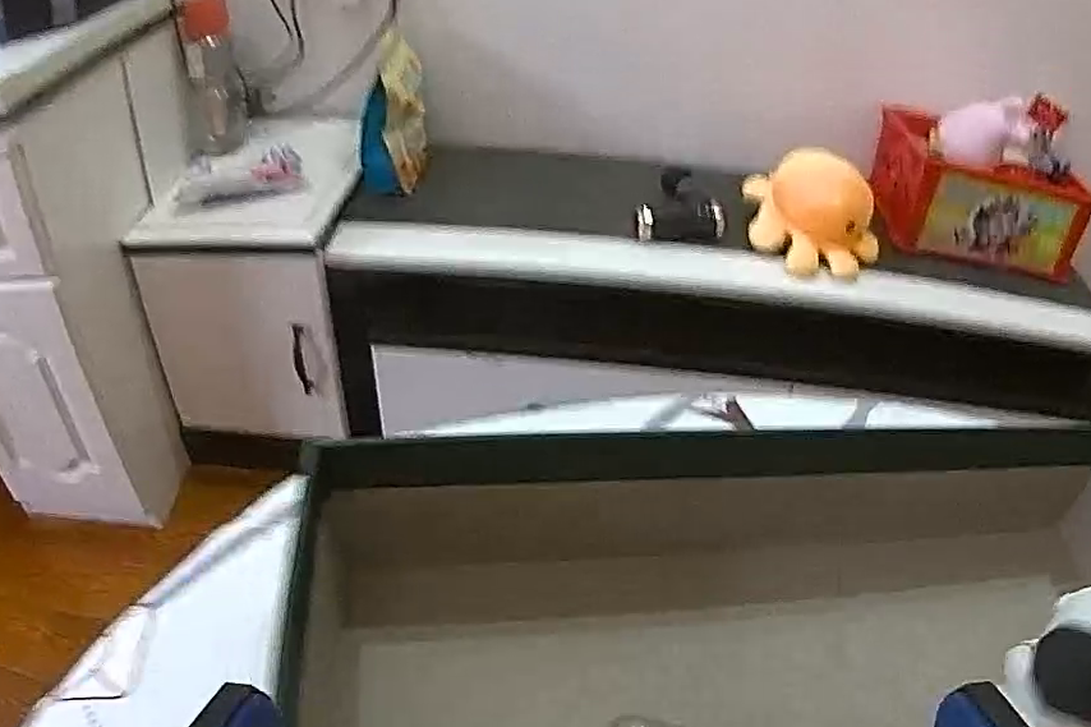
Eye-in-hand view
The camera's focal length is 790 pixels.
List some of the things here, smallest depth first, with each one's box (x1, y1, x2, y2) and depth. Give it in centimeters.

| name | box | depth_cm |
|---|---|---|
| orange octopus plush | [742, 149, 879, 279] | 96.6 |
| pink plush toy | [930, 97, 1039, 169] | 99.8 |

